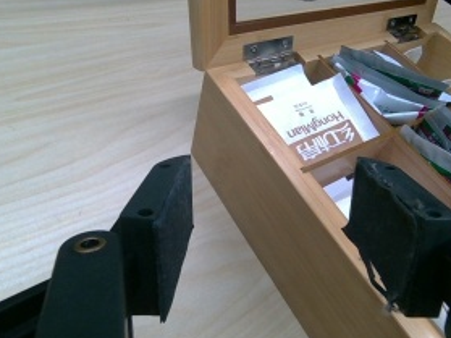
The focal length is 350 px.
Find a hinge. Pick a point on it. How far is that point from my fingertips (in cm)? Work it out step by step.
Where the fingertips would meet: pixel (274, 189), depth ~ 11.4 cm
Hinge: pixel (269, 55), depth ~ 21.6 cm
Forward = object depth - fingertip depth = 21.6 - 11.4 = 10.2 cm
Right of the fingertips ~ 0.6 cm
Down from the fingertips ~ -7.6 cm
Total distance = sqrt(forward**2 + right**2 + down**2) = sqrt(10.2**2 + 0.6**2 + (-7.6)**2) = 12.7 cm
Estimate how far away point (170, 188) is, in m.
0.084
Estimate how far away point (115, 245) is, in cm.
6.8
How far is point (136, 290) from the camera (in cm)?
7.6
